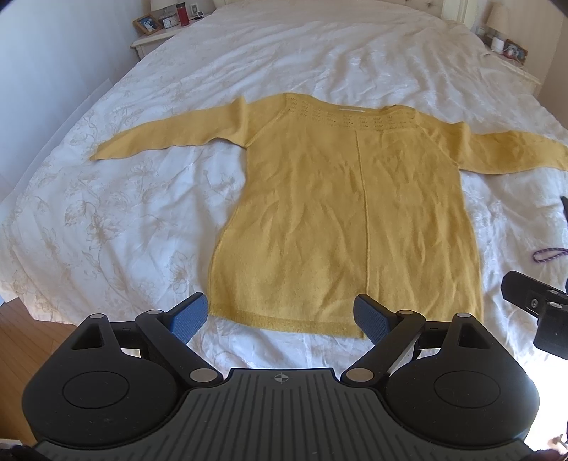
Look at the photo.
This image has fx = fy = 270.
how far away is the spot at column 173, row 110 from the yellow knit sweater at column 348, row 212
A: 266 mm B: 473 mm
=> B
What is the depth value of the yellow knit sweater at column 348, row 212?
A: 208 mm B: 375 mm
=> B
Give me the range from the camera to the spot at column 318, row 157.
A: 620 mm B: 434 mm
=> B
